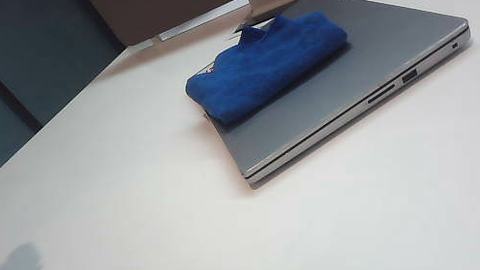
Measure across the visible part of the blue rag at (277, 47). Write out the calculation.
Actual span ≈ 16.6 cm
Opposite edges: (200, 105), (322, 14)
Span in the image = √((322 − 200)² + (105 − 14)²) = 152 px
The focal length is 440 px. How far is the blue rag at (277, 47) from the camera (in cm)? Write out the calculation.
Depth = focal length × actual span ÷ span in the image = 440 × 16.6 ÷ 152 = 48.1 cm
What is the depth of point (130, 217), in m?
0.46
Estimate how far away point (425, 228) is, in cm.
25.7
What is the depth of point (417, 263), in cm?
24.2
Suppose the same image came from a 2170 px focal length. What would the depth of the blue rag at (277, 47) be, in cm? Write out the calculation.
Depth = focal length × actual span ÷ span in the image = 2170 × 16.6 ÷ 152 = 237.0 cm
